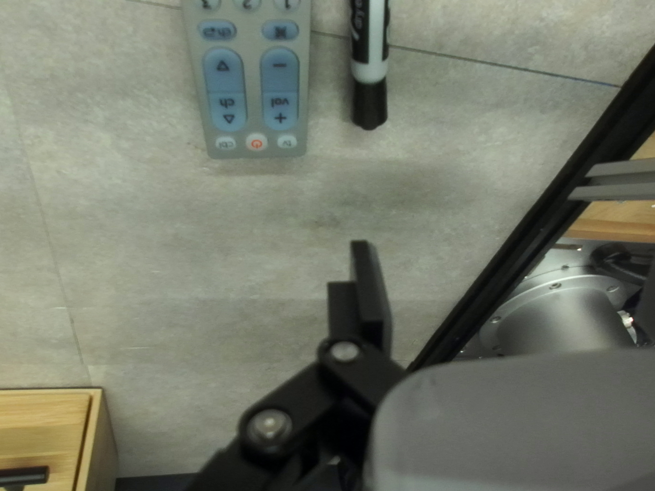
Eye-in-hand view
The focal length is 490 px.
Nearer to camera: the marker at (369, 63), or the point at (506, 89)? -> marker at (369, 63)
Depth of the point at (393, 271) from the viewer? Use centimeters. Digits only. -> 35.6
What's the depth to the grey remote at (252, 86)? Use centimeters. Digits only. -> 20.5
